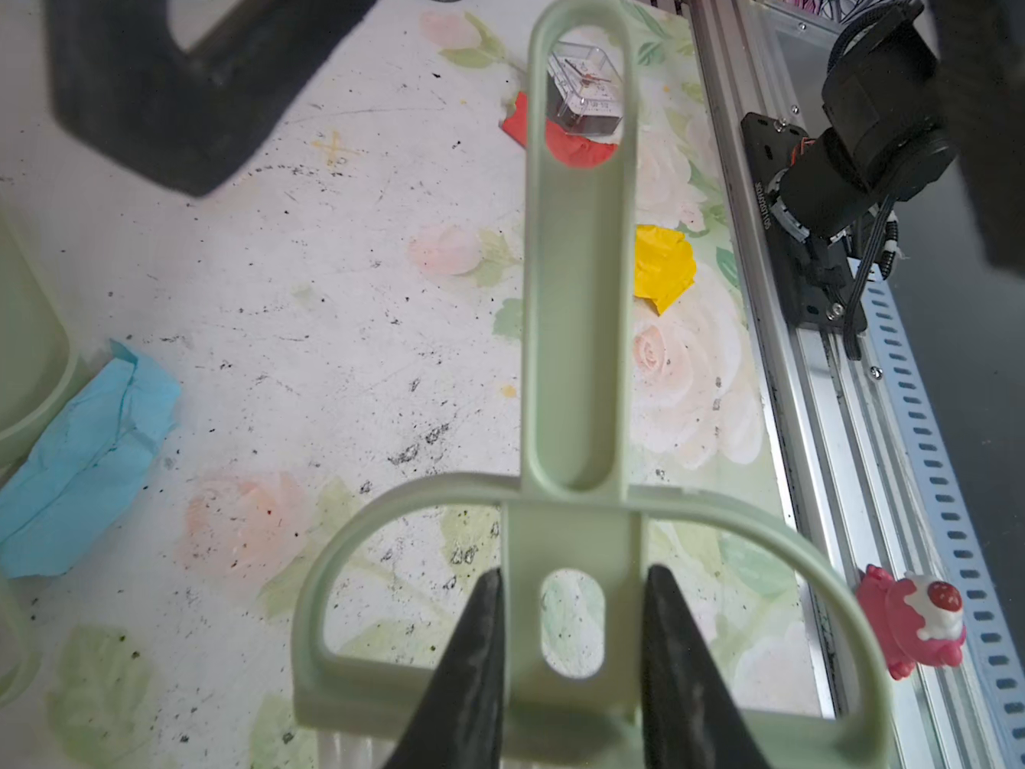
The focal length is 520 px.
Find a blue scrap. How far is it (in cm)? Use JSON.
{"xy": [82, 456], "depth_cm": 19.8}
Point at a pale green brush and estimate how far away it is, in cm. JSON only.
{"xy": [575, 313], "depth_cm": 8.7}
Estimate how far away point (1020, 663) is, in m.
0.316
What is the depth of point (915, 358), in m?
0.407
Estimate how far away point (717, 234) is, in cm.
39.5
